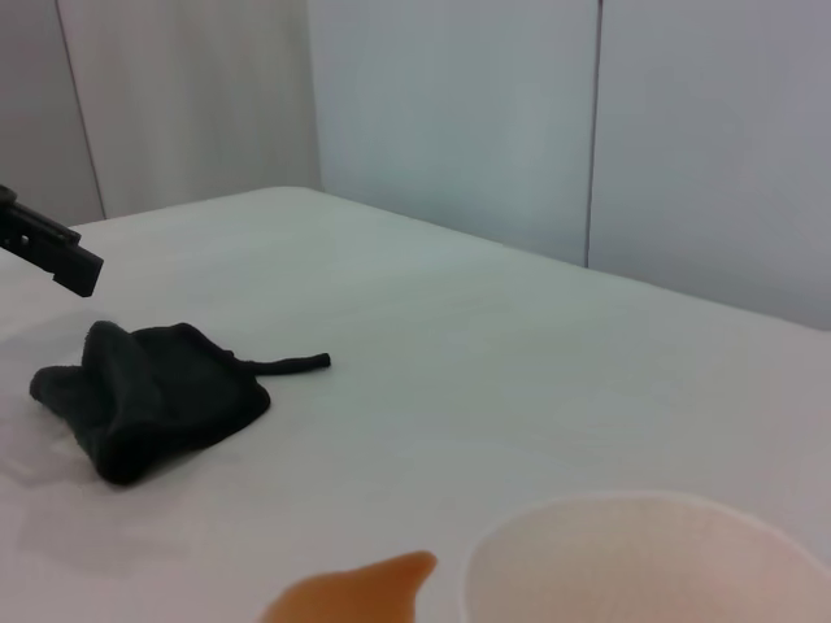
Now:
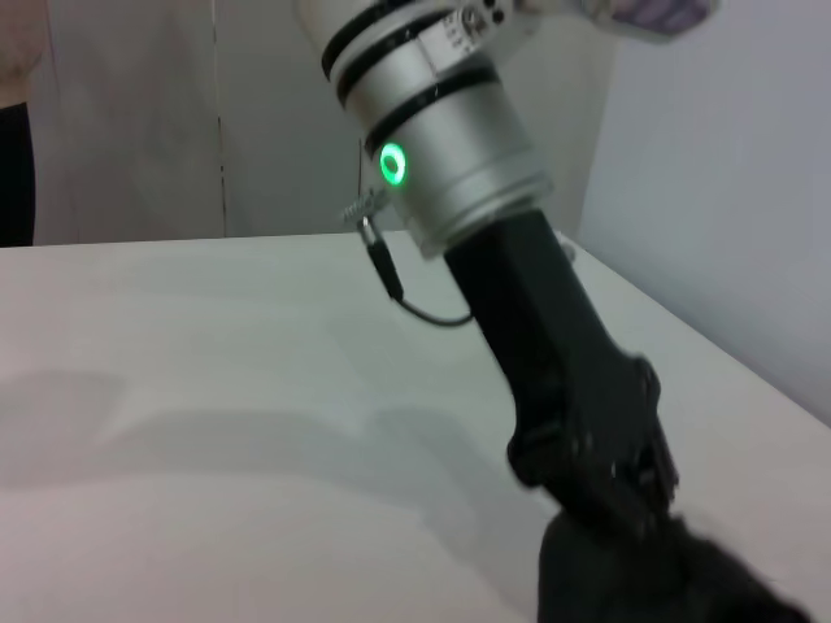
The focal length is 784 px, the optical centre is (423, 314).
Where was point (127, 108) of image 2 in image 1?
out of view
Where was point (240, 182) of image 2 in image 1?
out of view
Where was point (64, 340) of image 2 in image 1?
out of view
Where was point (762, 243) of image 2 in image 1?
[478, 129]
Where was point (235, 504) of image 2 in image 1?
out of view
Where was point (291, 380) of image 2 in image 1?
[20, 348]
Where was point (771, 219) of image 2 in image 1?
[479, 105]
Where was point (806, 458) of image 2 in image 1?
[558, 288]
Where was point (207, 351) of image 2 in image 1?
out of view
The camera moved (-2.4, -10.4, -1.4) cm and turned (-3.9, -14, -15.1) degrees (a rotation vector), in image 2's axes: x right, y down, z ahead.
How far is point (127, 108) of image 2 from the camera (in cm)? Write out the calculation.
Match in image 1: out of view, so can't triangulate
Estimated depth: about 152.9 cm
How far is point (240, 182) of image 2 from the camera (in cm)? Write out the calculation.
Match in image 1: out of view, so can't triangulate
Estimated depth: about 166.9 cm
